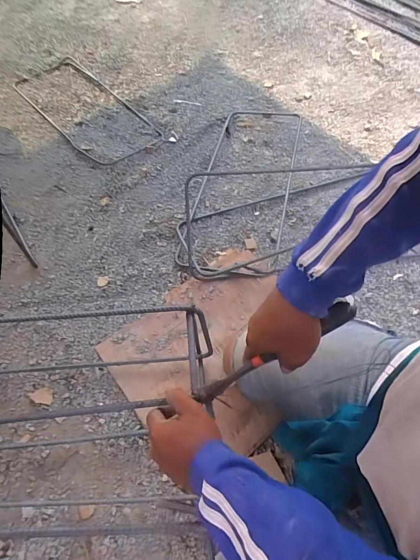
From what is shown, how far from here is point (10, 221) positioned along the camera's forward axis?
98.2 cm

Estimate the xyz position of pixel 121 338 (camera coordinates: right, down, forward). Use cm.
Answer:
(-20.8, 13.7, 80.4)

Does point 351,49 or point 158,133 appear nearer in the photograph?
point 158,133

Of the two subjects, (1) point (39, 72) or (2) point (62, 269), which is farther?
(1) point (39, 72)

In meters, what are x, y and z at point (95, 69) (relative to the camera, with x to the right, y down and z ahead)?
(-0.443, -0.814, 1.331)

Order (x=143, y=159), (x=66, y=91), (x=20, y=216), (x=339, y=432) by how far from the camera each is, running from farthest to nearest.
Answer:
(x=66, y=91) → (x=143, y=159) → (x=20, y=216) → (x=339, y=432)

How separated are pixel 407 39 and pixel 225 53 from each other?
3.040 feet

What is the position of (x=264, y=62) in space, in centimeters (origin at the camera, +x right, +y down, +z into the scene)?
(22.8, -90.7, 143.6)

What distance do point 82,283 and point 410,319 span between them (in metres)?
0.837

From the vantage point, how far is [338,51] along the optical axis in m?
1.569

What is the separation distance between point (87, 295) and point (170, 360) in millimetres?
290

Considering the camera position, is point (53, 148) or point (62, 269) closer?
point (62, 269)

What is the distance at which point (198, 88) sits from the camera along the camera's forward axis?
51.43 inches

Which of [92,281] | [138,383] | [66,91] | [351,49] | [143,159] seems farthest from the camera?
[351,49]

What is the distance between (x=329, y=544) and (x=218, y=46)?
1.685m

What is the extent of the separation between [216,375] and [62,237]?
0.584 metres

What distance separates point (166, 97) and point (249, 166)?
451mm

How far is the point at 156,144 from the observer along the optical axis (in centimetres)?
116.5

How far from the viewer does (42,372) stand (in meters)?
0.772

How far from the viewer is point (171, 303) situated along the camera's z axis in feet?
2.755

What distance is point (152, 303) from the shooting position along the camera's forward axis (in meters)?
0.856

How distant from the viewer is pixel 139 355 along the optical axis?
30.77 inches

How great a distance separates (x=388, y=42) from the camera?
1637 mm
